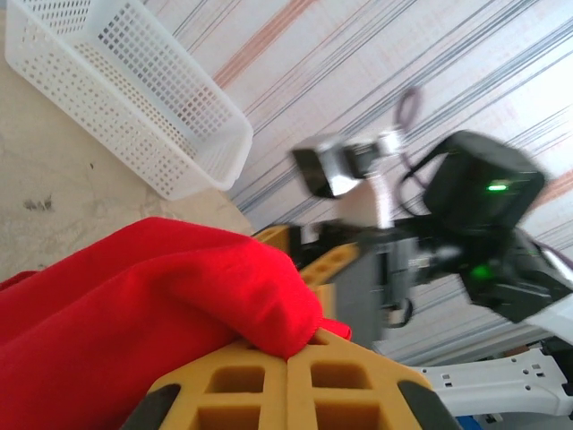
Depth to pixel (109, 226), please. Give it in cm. Approximately 43 centimetres
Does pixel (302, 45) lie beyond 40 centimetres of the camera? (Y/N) Y
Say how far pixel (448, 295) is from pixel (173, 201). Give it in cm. Approximately 59 centimetres
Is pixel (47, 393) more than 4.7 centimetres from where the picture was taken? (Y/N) Y
